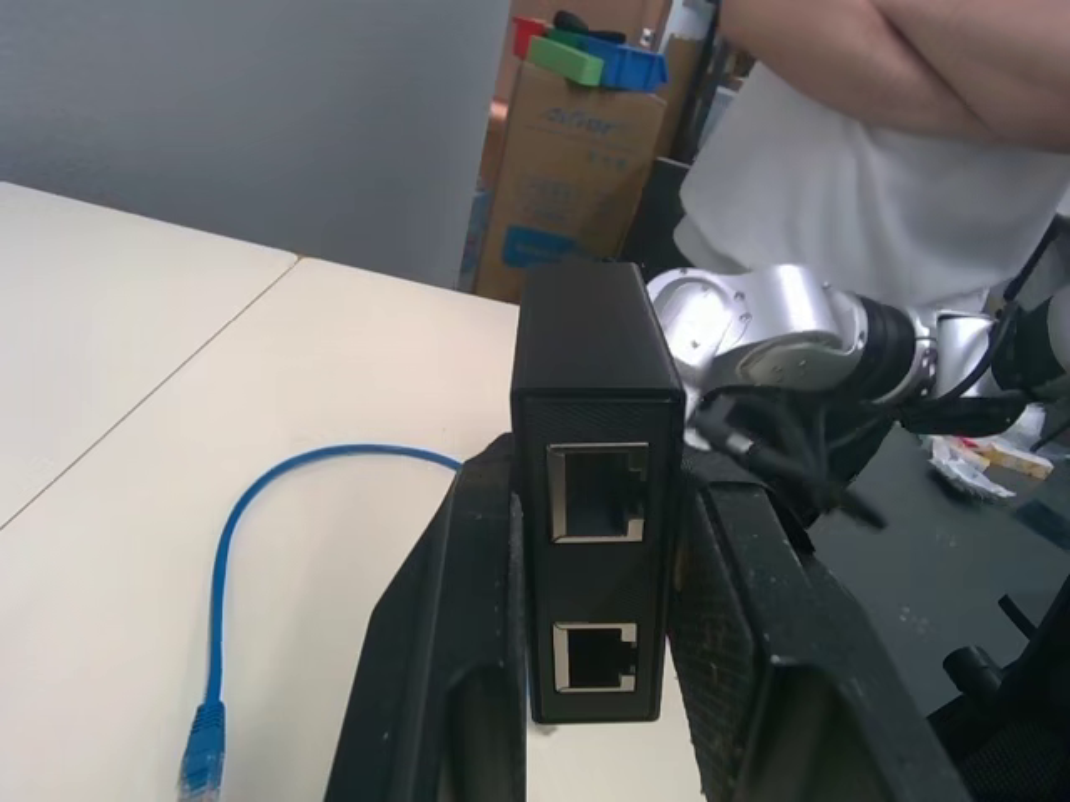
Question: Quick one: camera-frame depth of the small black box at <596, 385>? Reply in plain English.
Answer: The image puts the small black box at <596, 385> at a depth of 0.075 metres.

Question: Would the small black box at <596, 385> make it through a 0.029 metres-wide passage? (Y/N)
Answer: Y

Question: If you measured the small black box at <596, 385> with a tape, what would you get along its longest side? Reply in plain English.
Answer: The object referred to as the small black box at <596, 385> is roughly 0.074 metres long.

